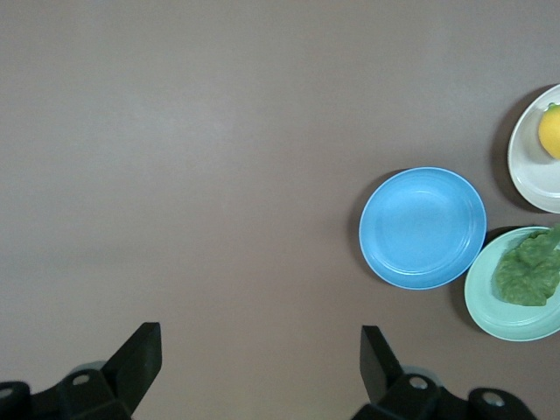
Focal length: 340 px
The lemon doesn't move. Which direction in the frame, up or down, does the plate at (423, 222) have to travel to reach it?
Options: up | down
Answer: up
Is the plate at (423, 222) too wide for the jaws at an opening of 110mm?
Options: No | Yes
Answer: Yes
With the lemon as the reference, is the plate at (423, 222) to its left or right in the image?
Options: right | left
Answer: left
